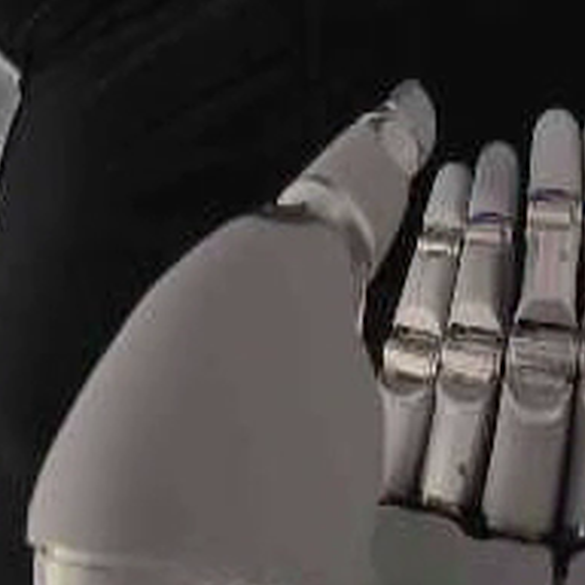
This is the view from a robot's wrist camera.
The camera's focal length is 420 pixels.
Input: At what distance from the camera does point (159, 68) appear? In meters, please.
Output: 1.020
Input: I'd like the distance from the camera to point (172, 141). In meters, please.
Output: 0.943
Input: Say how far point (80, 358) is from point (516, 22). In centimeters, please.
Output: 112.1
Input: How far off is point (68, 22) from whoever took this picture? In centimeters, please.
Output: 128.1
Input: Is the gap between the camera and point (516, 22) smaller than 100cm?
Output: yes
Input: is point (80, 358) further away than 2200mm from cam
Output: no
